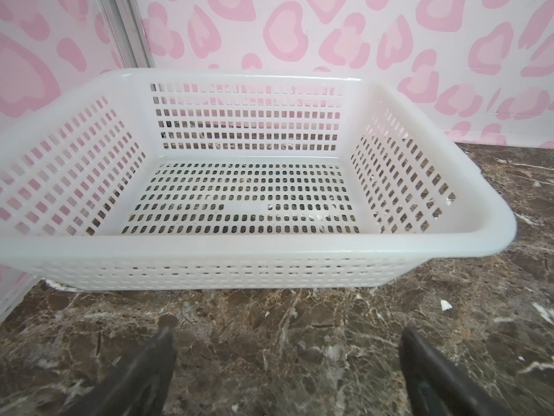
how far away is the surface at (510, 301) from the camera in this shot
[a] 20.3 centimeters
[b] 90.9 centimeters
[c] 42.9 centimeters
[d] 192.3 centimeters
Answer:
a
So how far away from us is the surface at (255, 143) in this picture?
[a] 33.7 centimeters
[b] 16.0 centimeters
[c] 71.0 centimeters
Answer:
a
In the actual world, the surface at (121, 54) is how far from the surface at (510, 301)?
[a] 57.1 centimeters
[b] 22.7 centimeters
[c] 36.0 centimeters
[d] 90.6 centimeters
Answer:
a
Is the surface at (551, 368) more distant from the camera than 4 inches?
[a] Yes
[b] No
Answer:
a
